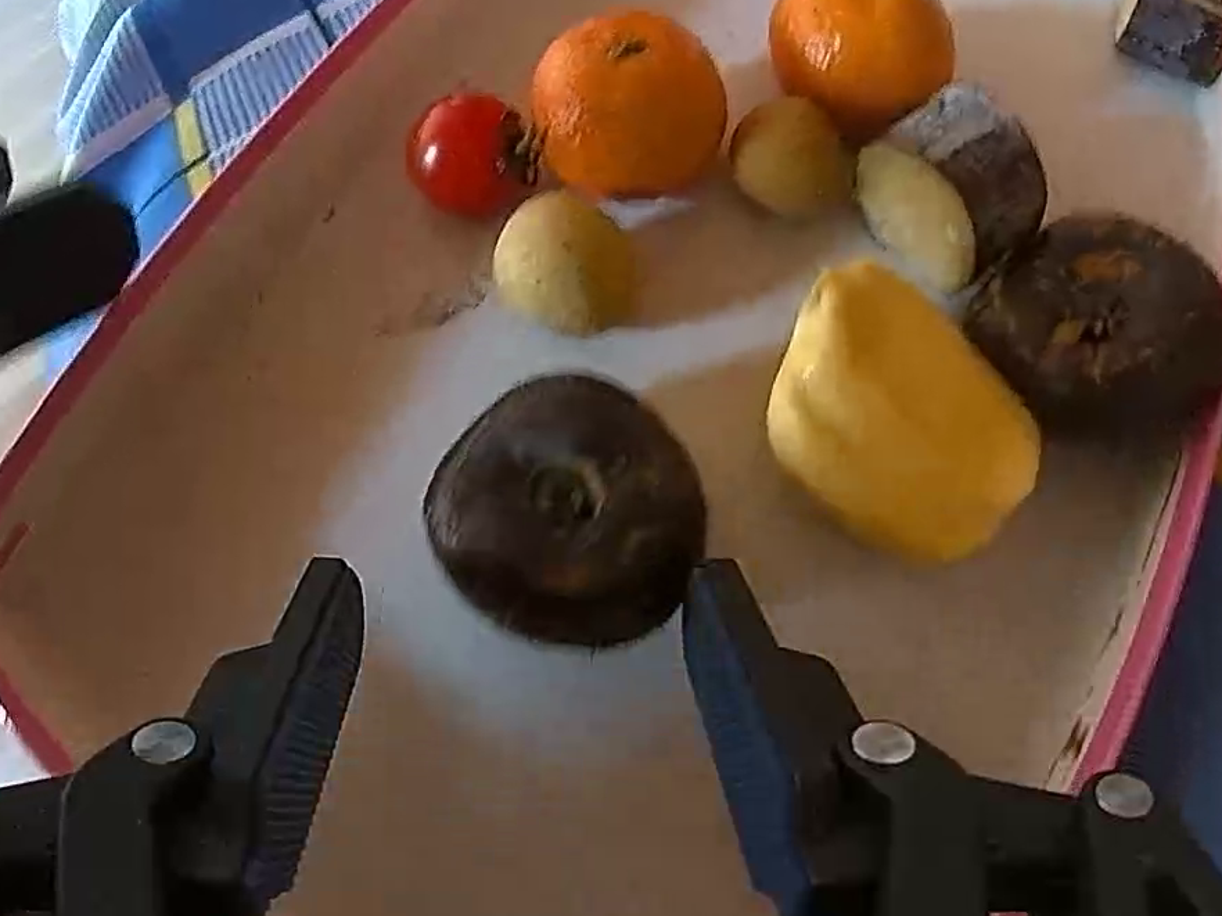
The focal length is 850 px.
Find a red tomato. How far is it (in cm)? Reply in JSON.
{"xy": [464, 154], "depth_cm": 16.6}
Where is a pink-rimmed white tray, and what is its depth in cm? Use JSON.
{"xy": [1219, 410], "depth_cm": 10.3}
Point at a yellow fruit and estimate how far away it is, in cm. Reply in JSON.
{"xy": [901, 431], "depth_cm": 11.4}
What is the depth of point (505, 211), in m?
0.18
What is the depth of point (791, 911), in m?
0.06
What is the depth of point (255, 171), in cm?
17.5
